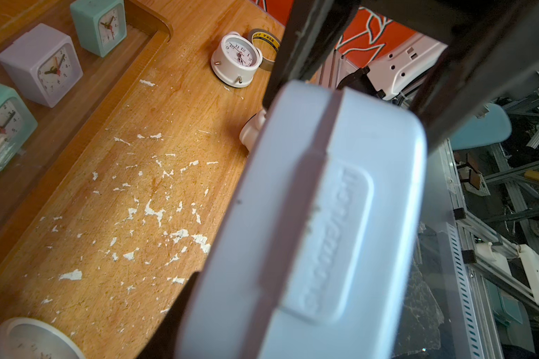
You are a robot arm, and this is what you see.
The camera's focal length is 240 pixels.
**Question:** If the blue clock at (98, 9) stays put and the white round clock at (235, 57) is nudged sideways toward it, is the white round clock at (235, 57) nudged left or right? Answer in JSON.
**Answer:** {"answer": "left"}

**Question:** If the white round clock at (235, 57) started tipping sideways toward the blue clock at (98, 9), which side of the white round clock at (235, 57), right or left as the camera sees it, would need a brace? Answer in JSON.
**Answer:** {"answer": "left"}

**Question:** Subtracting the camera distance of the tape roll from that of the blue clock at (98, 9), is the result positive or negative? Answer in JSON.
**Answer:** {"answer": "negative"}

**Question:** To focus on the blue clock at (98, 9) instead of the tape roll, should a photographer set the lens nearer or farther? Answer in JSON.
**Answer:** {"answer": "nearer"}

